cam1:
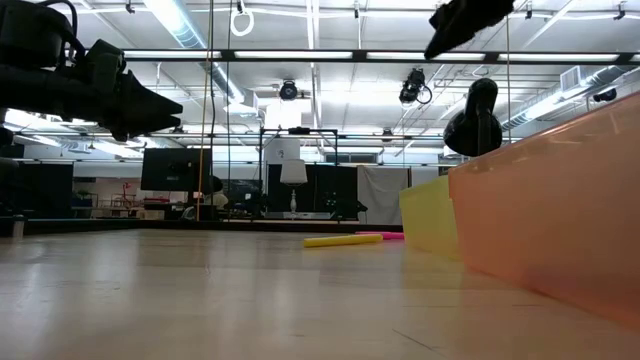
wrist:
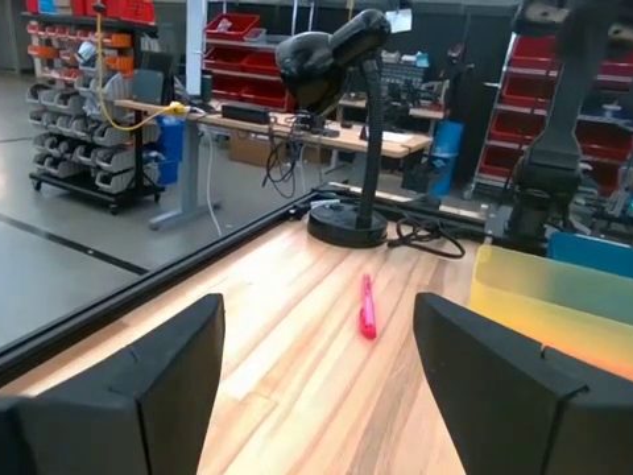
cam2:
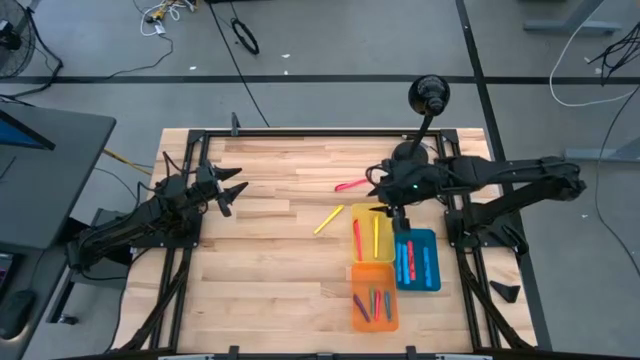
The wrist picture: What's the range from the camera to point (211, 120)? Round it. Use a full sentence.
Point (211, 120) appears at a camera distance of 2.3 metres.

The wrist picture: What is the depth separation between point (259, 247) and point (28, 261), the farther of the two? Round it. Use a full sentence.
The additional distance from the camera to point (28, 261), beyond point (259, 247), is 1.6 metres.

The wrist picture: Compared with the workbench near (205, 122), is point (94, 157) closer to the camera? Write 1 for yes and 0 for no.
0

